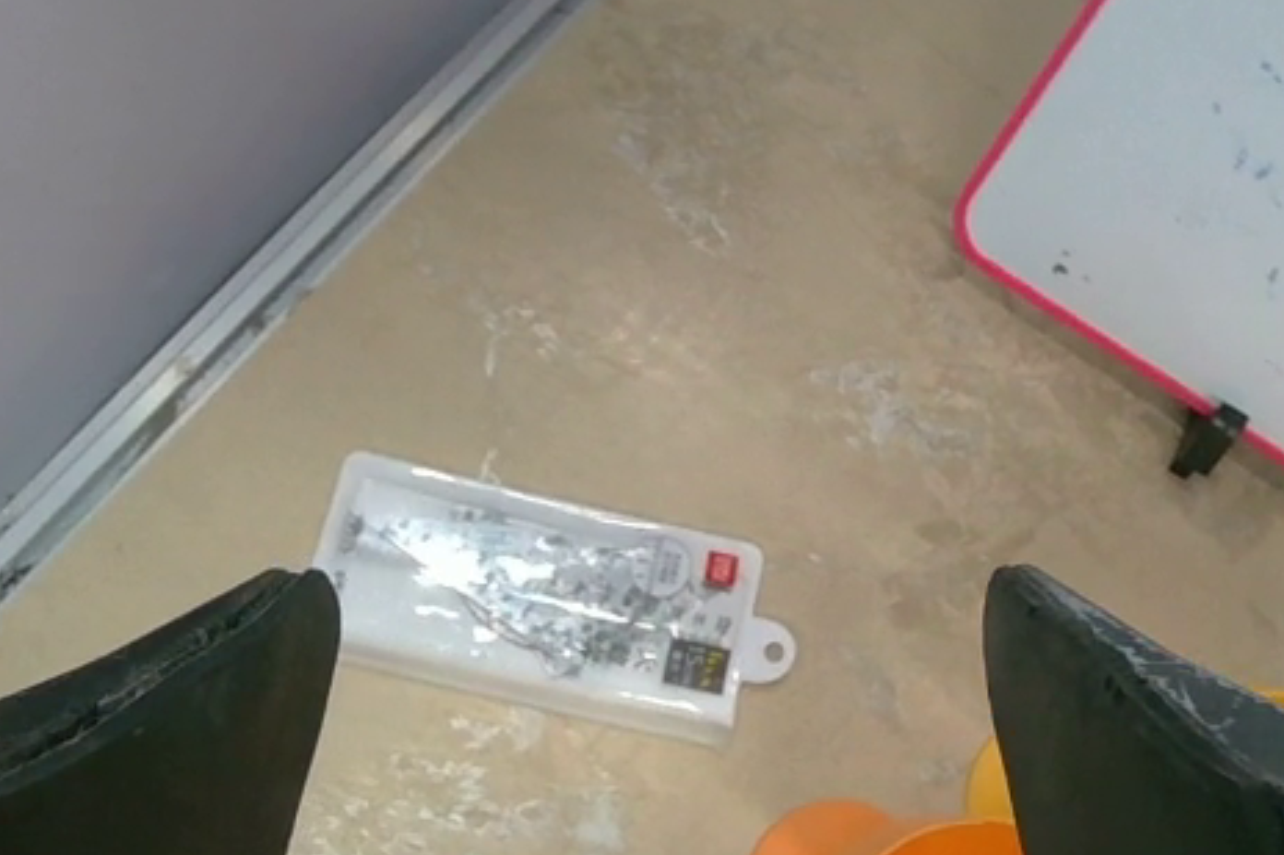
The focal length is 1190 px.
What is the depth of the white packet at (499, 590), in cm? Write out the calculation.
Real span ≈ 19.3 cm
Endpoints: (319, 549), (793, 659)
Apparent span = √((793 − 319)² + (659 − 549)²) = 487 px
Distance from the camera = focal length × real span / apparent span = 1190 × 19.3 / 487 = 47.2 cm
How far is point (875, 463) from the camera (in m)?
0.510
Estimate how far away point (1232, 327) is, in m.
0.490
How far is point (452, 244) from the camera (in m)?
0.512
